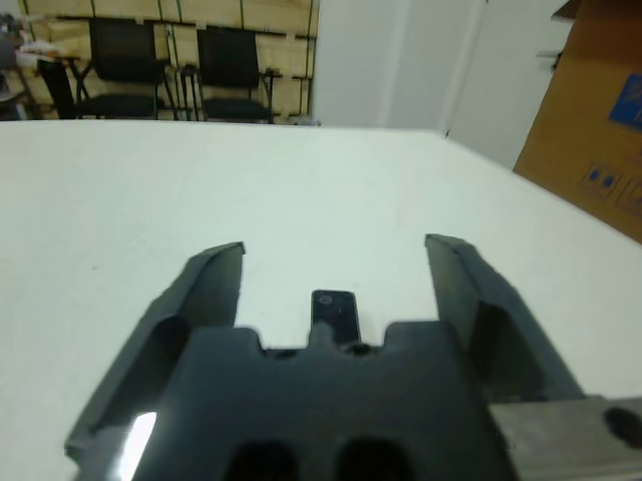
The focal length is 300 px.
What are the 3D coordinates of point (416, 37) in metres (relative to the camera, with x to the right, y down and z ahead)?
(0.517, -1.333, 1.795)

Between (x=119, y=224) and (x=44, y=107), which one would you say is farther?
(x=44, y=107)

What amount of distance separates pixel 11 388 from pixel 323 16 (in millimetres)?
2263

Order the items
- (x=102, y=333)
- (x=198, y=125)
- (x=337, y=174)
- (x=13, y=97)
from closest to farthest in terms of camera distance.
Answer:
(x=102, y=333)
(x=337, y=174)
(x=198, y=125)
(x=13, y=97)

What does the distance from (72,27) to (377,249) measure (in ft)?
8.680

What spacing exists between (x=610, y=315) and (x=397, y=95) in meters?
2.111

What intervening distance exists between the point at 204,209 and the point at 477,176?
14.59 inches

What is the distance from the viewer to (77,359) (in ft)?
0.476

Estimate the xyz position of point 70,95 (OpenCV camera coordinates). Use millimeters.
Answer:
(-1447, -898, 1610)

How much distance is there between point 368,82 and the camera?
6.447ft

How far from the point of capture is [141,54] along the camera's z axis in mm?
1676

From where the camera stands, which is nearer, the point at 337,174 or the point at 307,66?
the point at 337,174

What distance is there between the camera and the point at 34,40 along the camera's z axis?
1721mm

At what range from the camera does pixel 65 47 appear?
1806 mm

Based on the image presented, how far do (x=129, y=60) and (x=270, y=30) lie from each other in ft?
2.797

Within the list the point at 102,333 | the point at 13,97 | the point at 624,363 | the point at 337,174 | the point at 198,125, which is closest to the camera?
the point at 102,333

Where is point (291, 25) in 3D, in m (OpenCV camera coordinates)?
(-0.255, -1.481, 1.890)

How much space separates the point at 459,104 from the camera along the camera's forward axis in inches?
78.08

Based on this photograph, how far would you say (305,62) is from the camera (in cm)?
202.2

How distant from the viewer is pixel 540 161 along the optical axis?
1.569 m

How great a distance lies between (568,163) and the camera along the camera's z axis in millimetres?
1451

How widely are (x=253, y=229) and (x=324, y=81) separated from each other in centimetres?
209.5

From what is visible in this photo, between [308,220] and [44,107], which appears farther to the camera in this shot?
[44,107]
